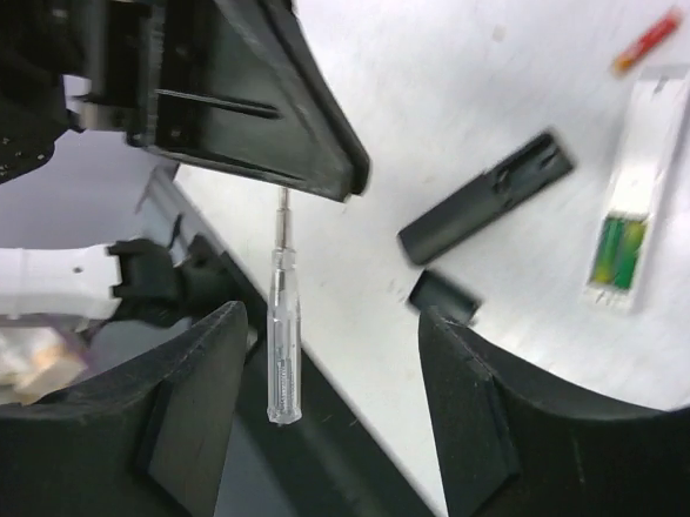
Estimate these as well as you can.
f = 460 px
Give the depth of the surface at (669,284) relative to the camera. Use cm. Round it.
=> about 29 cm
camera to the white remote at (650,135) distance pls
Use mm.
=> about 286 mm
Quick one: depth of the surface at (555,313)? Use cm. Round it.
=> about 33 cm
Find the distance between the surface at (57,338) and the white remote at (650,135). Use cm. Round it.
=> about 90 cm
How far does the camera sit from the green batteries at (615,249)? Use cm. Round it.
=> about 29 cm
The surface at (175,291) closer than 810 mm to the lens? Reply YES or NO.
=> YES
